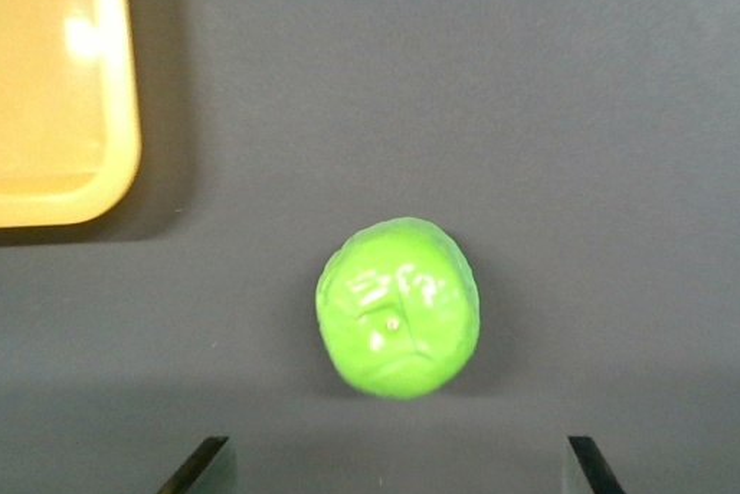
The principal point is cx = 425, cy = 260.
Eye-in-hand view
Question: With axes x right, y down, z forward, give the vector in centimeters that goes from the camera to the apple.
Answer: (-1.0, 1.8, 21.4)

